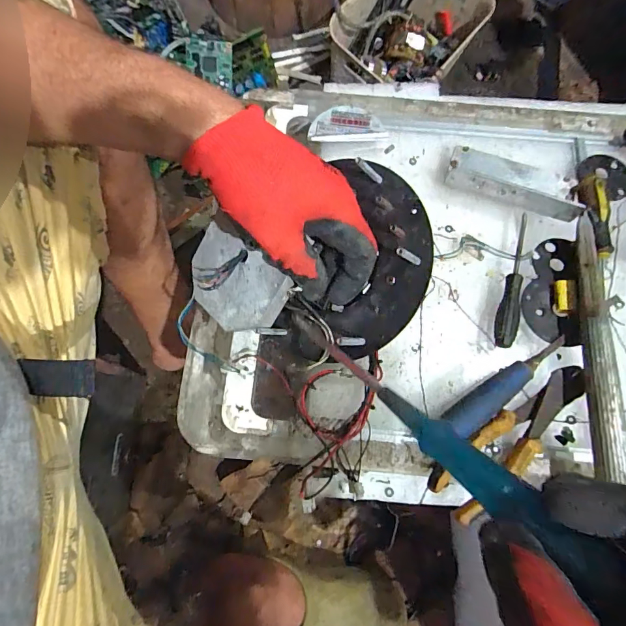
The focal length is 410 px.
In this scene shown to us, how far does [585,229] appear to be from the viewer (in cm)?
37.9

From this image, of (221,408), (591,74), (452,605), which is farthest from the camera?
(591,74)

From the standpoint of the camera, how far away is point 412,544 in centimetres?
60.6

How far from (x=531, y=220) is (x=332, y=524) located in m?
0.49

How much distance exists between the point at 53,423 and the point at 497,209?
44.7cm

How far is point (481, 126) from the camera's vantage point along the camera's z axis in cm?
46.3

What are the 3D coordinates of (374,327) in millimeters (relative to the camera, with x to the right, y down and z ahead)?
(50, 12, 331)

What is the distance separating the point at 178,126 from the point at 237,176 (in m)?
0.04

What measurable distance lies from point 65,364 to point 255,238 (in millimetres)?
146

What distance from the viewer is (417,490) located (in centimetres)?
36.8

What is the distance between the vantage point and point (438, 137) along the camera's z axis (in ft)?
1.51

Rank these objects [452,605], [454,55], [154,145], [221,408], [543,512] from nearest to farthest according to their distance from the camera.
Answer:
[543,512] < [154,145] < [221,408] < [452,605] < [454,55]

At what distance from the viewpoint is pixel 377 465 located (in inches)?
13.97

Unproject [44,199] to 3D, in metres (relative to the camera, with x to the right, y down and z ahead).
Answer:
(-0.209, -0.089, 0.318)

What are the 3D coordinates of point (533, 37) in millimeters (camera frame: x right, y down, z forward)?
(470, -587, 870)

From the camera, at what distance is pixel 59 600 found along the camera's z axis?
0.842ft

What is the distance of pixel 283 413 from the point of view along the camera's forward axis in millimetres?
373

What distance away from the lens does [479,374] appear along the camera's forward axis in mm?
379

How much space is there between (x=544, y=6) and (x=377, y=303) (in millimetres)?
1038

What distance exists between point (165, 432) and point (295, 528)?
0.815 feet

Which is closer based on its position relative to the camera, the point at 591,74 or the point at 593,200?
the point at 593,200

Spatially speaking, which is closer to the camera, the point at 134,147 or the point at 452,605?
the point at 134,147

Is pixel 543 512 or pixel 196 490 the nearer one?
pixel 543 512
